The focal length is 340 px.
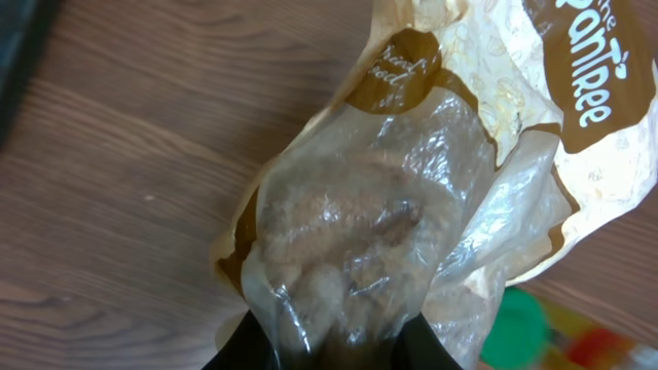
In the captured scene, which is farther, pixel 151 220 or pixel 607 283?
pixel 607 283

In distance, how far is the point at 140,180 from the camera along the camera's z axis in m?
0.284

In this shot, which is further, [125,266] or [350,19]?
[350,19]

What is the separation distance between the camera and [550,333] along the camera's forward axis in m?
0.273

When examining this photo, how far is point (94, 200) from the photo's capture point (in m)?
0.276

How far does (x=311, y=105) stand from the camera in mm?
315

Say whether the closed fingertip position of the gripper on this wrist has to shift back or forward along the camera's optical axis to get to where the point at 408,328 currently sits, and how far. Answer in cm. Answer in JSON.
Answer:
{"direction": "back", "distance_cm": 2.9}

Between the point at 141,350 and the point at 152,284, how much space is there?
0.058 metres

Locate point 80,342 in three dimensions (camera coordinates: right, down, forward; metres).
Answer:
(-0.207, 0.130, 0.275)

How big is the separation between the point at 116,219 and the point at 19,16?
0.508 ft

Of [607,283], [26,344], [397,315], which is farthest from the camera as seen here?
[607,283]

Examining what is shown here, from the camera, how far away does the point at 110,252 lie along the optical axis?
0.915 ft

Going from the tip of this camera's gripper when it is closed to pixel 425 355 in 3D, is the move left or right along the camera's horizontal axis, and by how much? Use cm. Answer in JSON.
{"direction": "right", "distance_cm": 1.8}

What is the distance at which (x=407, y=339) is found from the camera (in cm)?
6.3

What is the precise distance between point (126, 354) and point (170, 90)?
22.9cm

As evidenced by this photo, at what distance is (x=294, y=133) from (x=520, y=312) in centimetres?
24.4

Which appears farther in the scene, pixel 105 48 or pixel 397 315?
pixel 105 48

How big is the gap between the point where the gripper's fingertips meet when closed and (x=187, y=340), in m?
0.254

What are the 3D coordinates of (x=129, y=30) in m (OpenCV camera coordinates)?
(-0.171, -0.133, 0.282)

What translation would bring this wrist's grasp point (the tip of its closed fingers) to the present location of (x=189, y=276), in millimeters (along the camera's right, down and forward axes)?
(-122, 46, 197)

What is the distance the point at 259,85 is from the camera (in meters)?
0.306

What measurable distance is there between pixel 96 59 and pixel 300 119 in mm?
178

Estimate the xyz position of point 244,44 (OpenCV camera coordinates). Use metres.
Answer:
(-0.078, -0.128, 0.303)

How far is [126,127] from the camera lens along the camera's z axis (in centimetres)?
28.2

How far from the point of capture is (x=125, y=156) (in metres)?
0.282

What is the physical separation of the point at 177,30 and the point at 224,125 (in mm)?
92

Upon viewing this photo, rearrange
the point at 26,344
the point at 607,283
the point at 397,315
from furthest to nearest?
the point at 607,283 → the point at 26,344 → the point at 397,315
